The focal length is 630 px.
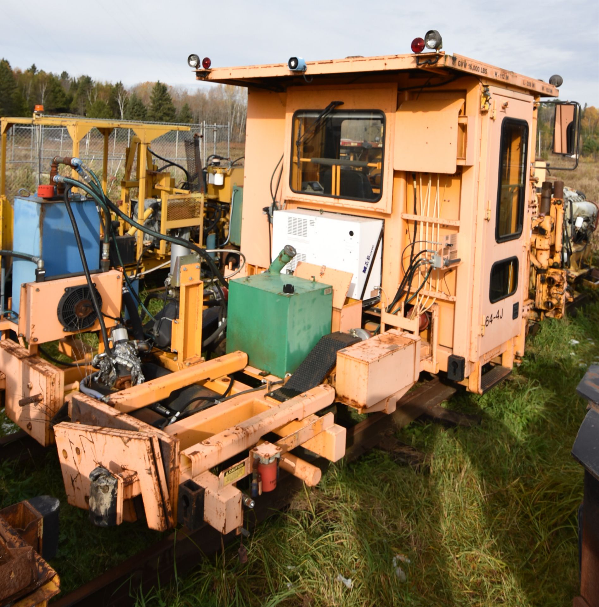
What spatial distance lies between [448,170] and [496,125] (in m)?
0.55

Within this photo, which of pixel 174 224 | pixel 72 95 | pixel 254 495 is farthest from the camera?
pixel 72 95

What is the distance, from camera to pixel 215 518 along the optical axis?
2686 mm

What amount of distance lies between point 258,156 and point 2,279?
233 centimetres

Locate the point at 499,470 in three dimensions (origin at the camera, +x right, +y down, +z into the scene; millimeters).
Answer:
(1314, 1098, 4141)

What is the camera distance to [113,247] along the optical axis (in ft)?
15.4

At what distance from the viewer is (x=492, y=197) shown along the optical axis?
4.43 meters

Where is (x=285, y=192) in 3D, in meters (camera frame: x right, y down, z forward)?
(-0.12, -0.93, 5.26)

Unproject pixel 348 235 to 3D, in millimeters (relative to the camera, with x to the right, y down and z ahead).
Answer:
(349, -490, 4523)

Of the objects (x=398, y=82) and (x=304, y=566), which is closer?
(x=304, y=566)

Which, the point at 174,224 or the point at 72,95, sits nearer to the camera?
the point at 174,224

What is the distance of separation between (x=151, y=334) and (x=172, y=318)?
0.71 ft

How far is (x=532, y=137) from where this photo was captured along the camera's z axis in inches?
200

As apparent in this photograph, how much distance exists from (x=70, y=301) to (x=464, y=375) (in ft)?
8.99

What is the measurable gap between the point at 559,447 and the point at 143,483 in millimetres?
3074

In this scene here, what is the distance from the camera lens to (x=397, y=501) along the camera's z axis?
3.74 metres

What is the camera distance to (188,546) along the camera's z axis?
308cm

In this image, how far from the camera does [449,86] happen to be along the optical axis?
4.25 meters

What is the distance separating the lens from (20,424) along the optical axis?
12.3 feet

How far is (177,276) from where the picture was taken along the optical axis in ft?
14.0

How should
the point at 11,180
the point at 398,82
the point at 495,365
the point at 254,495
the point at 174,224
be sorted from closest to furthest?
1. the point at 254,495
2. the point at 398,82
3. the point at 495,365
4. the point at 174,224
5. the point at 11,180

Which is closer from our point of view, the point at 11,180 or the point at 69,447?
the point at 69,447

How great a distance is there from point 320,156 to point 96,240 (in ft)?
6.10
